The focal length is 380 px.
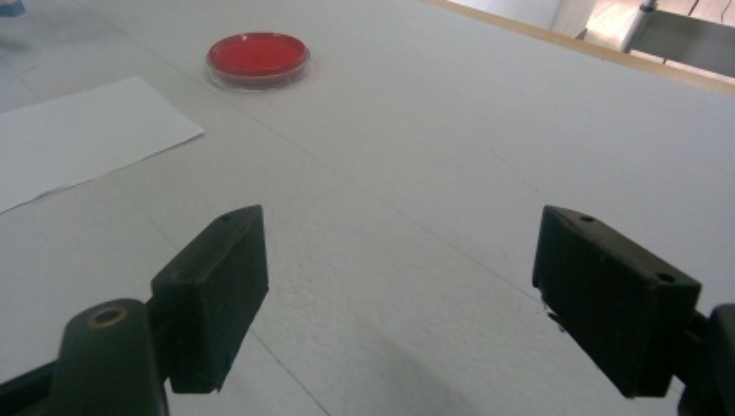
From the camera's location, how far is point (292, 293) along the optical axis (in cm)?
15.9

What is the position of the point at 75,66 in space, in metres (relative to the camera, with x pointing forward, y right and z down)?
(0.294, -0.229, -0.111)

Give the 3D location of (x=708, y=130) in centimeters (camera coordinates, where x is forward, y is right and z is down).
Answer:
(26.8, 24.4, -5.5)

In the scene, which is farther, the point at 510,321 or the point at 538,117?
the point at 538,117

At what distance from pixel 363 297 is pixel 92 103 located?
0.238 metres

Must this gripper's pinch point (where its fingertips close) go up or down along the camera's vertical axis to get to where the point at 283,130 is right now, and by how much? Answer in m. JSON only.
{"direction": "up", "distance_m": 0.056}

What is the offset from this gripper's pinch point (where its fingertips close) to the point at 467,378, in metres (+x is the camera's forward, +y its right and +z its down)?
(0.025, 0.028, 0.056)

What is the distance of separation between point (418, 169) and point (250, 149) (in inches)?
4.01

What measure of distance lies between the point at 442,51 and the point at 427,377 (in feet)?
0.977

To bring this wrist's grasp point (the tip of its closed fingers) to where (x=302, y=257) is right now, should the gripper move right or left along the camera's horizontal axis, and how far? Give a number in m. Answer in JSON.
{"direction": "left", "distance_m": 0.038}

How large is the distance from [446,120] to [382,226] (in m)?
0.112

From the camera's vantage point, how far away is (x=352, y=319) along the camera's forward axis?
15.2 cm

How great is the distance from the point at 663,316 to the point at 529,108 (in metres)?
0.246

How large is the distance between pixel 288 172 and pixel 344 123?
0.060 meters

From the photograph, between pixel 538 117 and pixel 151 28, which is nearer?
pixel 538 117

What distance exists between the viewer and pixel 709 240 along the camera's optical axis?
19.2cm

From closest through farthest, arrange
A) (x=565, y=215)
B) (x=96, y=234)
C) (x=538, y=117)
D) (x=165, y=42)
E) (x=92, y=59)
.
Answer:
1. (x=565, y=215)
2. (x=96, y=234)
3. (x=538, y=117)
4. (x=92, y=59)
5. (x=165, y=42)

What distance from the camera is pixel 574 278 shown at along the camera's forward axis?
3.25 inches

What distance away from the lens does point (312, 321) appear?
0.494 ft

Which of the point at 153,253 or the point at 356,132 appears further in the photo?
the point at 356,132

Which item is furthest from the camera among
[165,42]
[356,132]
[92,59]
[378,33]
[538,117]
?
[378,33]

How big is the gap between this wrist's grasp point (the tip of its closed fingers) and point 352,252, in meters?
0.068

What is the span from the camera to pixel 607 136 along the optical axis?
0.847 ft

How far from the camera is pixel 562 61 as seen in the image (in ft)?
1.125

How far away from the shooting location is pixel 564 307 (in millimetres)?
86

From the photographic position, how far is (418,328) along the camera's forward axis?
0.151 metres

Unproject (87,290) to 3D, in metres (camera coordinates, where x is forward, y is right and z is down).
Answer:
(0.156, -0.116, 0.035)
